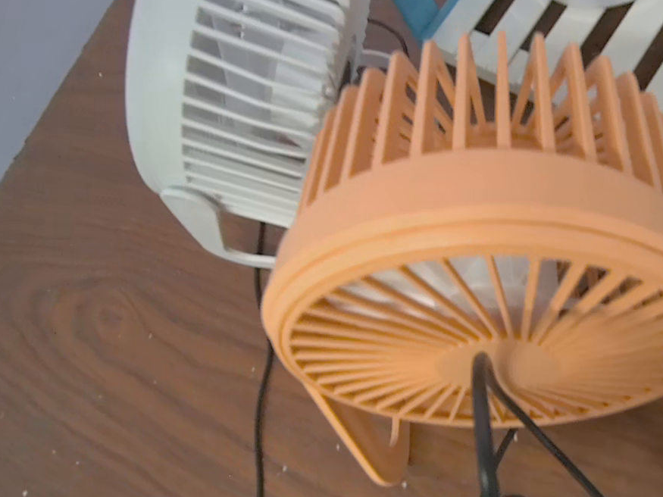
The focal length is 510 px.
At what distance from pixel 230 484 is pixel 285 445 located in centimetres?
3.4

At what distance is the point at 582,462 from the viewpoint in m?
0.19

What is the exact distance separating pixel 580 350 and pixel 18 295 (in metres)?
0.41

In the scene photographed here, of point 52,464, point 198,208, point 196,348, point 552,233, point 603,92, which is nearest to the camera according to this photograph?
point 552,233

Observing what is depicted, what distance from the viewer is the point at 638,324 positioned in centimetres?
10.6

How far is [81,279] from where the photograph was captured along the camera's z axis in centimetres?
40.3

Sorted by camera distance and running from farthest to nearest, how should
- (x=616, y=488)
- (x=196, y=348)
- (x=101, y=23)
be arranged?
1. (x=101, y=23)
2. (x=196, y=348)
3. (x=616, y=488)

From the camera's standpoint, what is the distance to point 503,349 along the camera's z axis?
0.418 ft

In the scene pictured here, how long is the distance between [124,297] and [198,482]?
0.13m

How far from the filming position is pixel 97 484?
0.33 meters

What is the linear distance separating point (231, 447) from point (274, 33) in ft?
0.63

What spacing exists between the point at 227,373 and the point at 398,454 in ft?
0.39

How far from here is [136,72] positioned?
8.12 inches

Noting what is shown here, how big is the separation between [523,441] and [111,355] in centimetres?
26.0

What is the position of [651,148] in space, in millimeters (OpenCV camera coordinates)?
(77, -23, 108)

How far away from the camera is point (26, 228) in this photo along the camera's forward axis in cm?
46.1

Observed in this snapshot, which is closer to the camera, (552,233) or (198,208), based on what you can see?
(552,233)

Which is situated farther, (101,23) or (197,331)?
(101,23)

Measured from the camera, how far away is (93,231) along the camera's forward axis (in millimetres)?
417

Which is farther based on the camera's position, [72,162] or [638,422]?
[72,162]

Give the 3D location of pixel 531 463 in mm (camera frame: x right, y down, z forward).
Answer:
(84, 85, 200)

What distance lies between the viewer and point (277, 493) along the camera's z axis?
260mm

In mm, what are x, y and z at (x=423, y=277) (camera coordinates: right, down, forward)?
(21, 6, 110)
